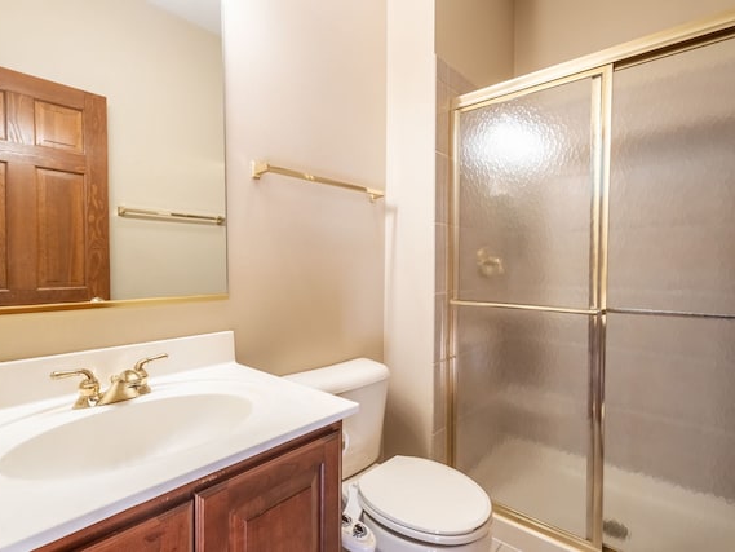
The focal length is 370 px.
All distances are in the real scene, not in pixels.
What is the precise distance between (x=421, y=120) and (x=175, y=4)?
0.94 m

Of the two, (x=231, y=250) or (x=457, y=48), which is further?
(x=457, y=48)

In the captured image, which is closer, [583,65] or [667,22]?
[583,65]

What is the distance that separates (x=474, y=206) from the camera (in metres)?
1.63

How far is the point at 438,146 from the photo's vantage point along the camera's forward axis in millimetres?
1558

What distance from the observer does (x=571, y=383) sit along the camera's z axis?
1.50 metres

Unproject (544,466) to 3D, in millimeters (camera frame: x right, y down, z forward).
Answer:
(763, 817, 1594)

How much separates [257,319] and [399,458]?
706 millimetres

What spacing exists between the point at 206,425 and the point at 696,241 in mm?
1771

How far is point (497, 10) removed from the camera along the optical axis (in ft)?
6.44

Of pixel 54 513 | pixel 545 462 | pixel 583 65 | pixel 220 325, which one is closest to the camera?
pixel 54 513

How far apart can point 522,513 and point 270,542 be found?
1278 mm

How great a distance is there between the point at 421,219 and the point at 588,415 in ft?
3.34

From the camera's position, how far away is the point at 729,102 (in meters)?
1.25

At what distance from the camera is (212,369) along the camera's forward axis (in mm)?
1076

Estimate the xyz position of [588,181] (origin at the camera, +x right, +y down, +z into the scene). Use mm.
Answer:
(820, -350, 1371)

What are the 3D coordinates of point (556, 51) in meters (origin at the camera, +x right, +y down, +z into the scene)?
(1.03, -1.22, 2.01)

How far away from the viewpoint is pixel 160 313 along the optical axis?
1.02 metres

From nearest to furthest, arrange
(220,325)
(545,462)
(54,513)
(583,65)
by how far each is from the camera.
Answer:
(54,513) < (220,325) < (583,65) < (545,462)

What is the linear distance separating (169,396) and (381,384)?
717 mm

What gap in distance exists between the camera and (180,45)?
1056 millimetres

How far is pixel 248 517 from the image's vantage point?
64cm

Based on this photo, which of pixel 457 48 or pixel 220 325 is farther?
pixel 457 48
